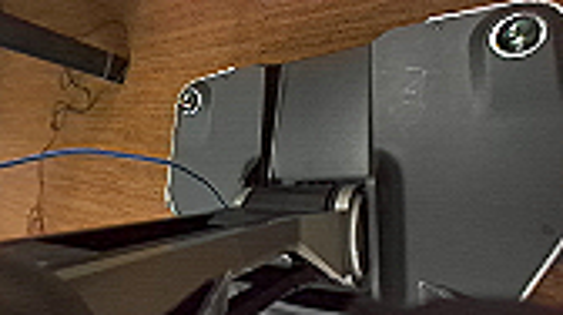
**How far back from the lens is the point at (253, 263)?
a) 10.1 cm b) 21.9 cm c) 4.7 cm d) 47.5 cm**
b

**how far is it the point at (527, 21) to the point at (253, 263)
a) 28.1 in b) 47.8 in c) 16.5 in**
c

